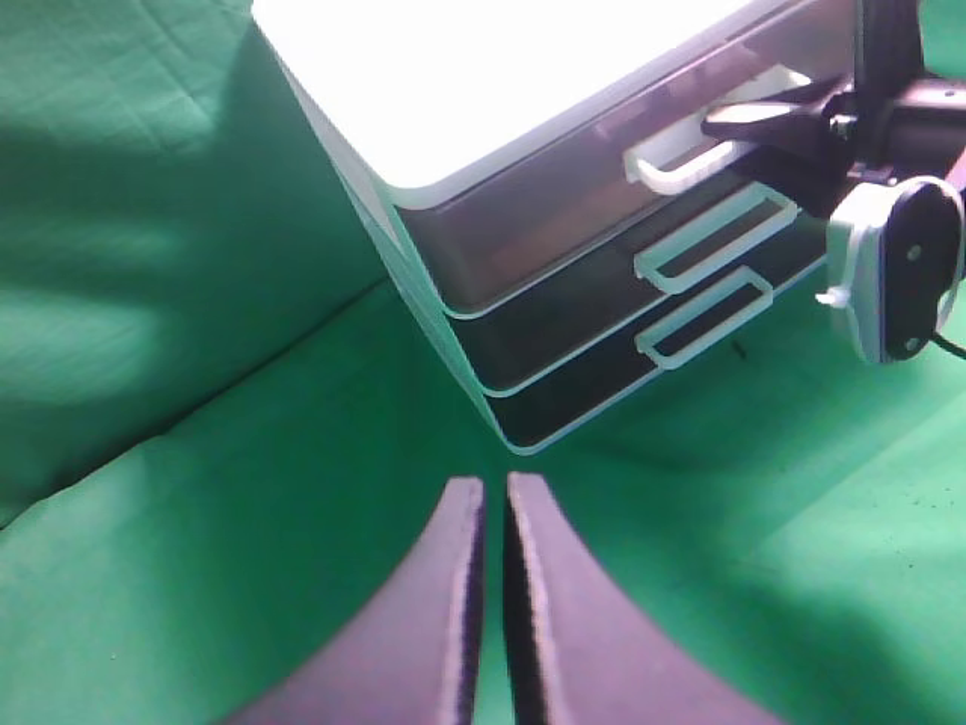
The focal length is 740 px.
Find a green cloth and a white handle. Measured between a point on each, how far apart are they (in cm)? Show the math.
Green cloth: at (770, 497), depth ≈ 53.1 cm
White handle: at (645, 340), depth ≈ 57.0 cm
Difference in the image plane ≈ 13.8 cm
Depth difference = 57.0 − 53.1 = 3.9 cm
Distance = √(difference in the image plane² + depth difference²) = √(13.8² + 3.9²) = 14.3 cm
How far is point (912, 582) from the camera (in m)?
0.48
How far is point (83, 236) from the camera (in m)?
0.53
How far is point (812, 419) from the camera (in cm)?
56.4
